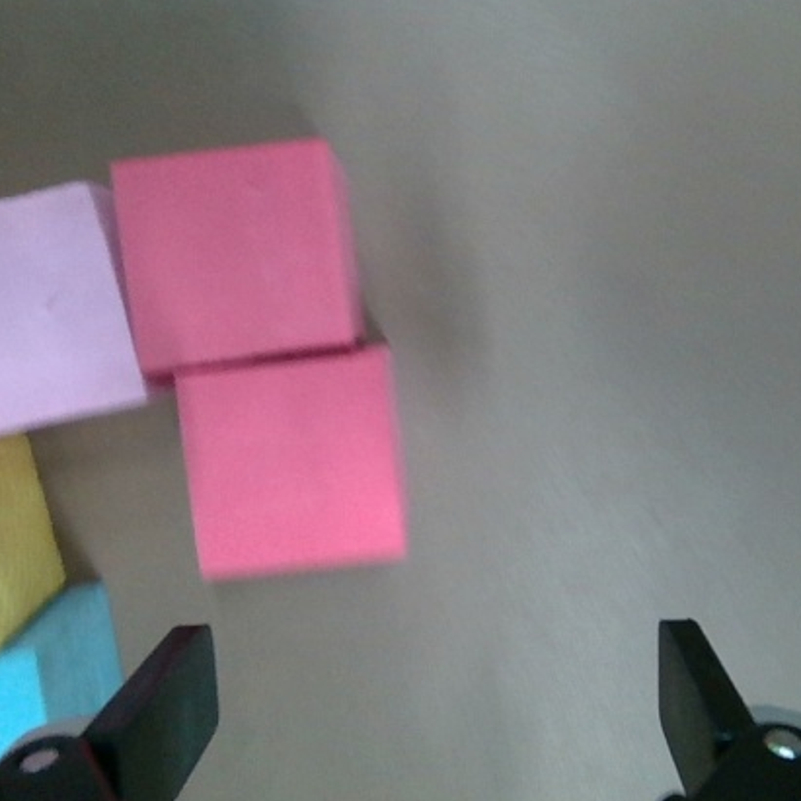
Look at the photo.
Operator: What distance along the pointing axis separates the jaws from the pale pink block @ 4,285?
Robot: 5.5 cm from the fingertips.
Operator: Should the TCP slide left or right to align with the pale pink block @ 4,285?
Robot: Hmm, left.
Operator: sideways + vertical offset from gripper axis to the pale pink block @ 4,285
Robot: Move the gripper 12.4 cm to the left and 7.4 cm up.
